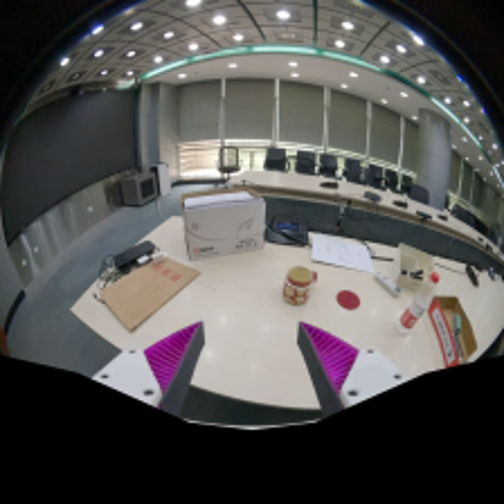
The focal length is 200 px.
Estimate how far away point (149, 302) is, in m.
0.557
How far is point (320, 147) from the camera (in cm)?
455.1
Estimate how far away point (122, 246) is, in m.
2.414
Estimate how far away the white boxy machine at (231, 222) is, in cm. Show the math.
Real size ≈ 30.5 cm
Edges: (186, 226), (265, 220)
Size in pixels = √((265 − 186)² + (226 − 220)²) = 79 px
Distance from the camera = focal length × real size / size in pixels = 200 × 30.5 / 79 = 77.2 cm
